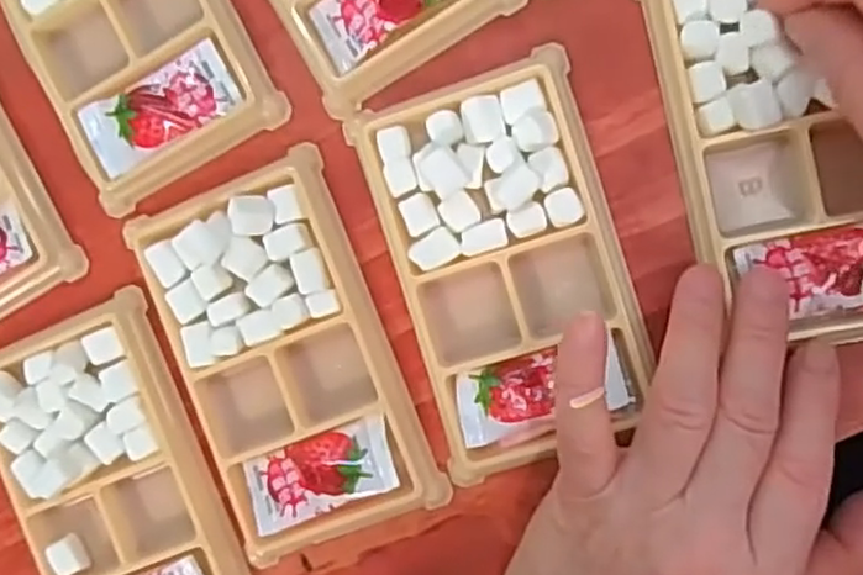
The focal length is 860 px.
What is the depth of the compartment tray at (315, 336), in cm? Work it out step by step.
Opposite edges: (223, 184), (357, 530)
Physical size: about 13.5 cm
Apparent size = sqrt((357 - 223)^2 + (530 - 184)^2) = 371 px
Depth = focal length * physical size / apparent size = 860 * 13.5 / 371 = 31.3 cm
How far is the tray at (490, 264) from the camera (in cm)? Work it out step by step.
Opposite edges: (443, 87), (553, 448)
Physical size: about 13.1 cm
Apparent size = sqrt((553 - 443)^2 + (448 - 87)^2) = 377 px
Depth = focal length * physical size / apparent size = 860 * 13.1 / 377 = 29.9 cm
